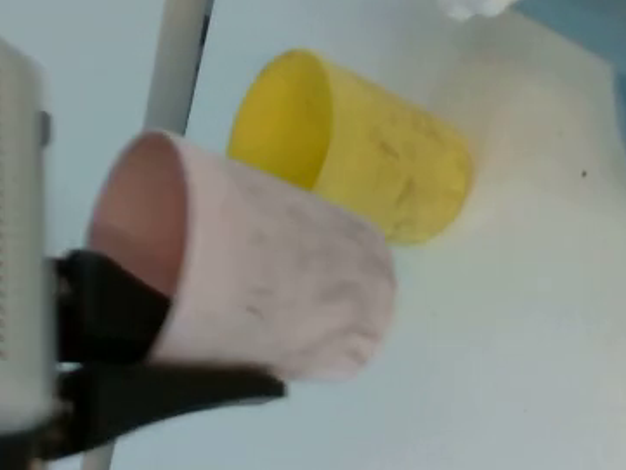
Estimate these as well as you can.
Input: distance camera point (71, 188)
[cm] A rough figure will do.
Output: Point (71, 188) sits about 82cm away.
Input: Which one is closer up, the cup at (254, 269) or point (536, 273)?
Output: The cup at (254, 269) is in front.
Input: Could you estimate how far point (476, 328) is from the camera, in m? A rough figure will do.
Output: About 0.45m from the camera.
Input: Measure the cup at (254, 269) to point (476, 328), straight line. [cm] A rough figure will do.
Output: 16cm or so.
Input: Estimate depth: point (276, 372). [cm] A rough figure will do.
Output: 34cm from the camera.
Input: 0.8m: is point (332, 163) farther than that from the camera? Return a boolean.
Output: false
